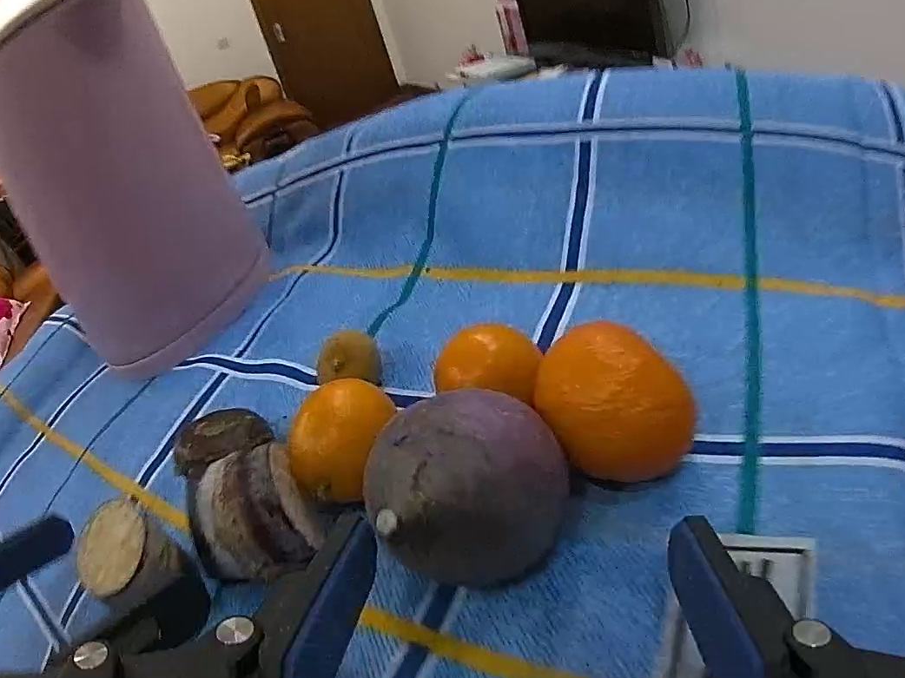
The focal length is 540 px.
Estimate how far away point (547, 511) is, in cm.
12.3
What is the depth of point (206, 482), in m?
0.139
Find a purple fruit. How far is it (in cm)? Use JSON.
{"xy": [467, 470], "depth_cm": 11.4}
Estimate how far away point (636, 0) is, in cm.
126.4
